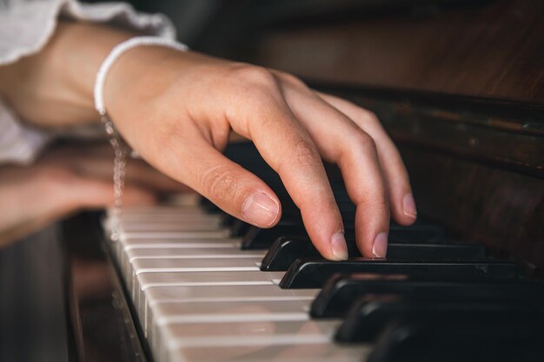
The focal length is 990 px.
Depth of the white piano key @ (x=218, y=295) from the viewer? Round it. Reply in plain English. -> That's 34 cm.
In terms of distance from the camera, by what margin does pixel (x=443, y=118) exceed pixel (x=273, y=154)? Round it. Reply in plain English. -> Pixel (x=443, y=118) sits 6 cm further back.
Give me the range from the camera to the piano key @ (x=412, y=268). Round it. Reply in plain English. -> It's about 35 cm away.
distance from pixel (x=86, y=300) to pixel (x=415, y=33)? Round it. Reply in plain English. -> Approximately 21 cm.
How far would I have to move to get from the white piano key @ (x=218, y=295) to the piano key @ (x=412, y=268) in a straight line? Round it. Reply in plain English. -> They're about 7 cm apart.
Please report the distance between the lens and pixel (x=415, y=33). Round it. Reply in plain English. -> Looks like 48 cm.
